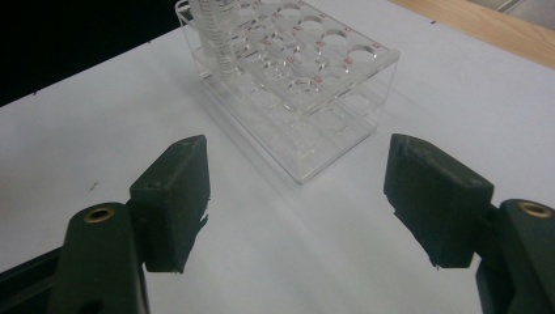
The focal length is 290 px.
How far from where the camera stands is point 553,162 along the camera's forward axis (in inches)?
7.88

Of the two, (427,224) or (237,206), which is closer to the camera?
(427,224)

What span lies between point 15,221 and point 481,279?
27.3 centimetres

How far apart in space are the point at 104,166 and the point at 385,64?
0.219 meters

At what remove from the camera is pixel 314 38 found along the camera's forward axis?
18.8 centimetres

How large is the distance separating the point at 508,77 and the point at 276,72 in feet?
0.728

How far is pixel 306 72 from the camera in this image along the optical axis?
169 mm

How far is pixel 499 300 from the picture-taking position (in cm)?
6.1

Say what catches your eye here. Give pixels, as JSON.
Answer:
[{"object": "clear rack", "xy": [295, 92]}]

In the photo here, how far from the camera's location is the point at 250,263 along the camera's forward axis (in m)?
0.176

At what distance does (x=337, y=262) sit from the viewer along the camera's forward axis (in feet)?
0.567

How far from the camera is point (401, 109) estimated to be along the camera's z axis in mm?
239

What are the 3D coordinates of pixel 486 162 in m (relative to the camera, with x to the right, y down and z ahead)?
(0.151, 0.004, 0.204)

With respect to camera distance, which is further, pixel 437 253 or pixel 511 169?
pixel 511 169

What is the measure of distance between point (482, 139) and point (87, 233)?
253mm

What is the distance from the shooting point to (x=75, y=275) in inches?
1.98

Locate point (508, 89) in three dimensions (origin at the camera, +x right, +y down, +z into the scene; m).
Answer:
(0.199, -0.058, 0.243)
